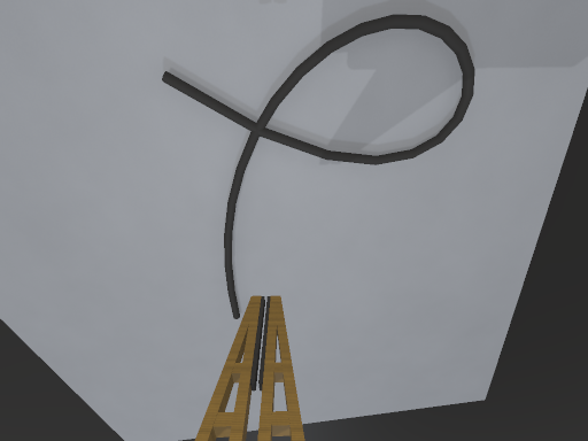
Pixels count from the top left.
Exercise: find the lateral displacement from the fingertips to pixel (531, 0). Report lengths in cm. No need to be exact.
Looks like 12 cm to the right.
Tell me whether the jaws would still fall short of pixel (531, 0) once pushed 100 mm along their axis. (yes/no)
no
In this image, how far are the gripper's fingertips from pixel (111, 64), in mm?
About 136 mm straight-line.
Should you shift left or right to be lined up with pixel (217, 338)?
Going by the photo, left.
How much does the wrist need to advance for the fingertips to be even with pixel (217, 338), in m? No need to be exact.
Looks like 0.07 m.
